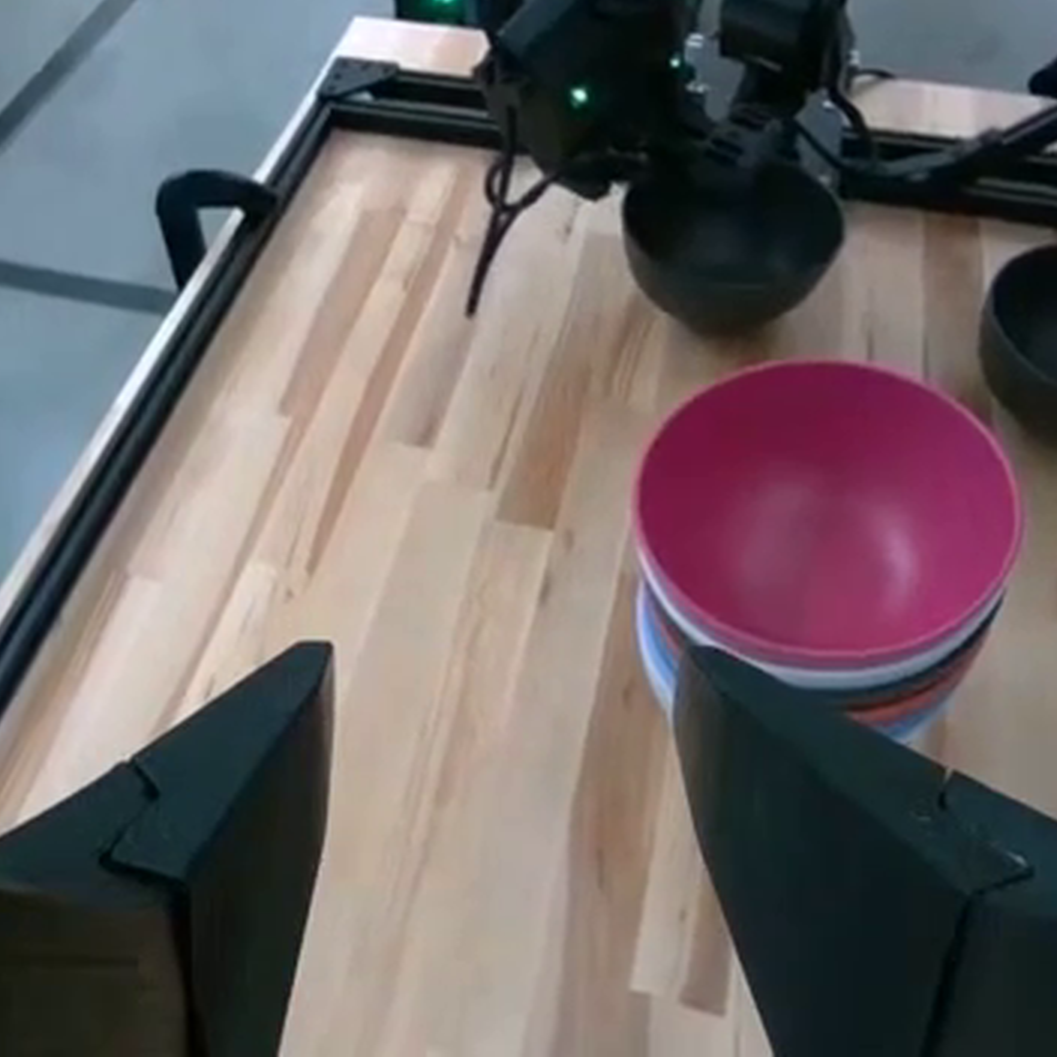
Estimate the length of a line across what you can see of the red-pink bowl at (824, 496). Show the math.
Physical size ≈ 15.1 cm
Edges: (638, 514), (1019, 514)
Size in the image = 1019 - 638 = 381 px
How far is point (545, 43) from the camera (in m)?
0.503
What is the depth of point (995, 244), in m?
0.751
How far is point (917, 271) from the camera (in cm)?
73.6
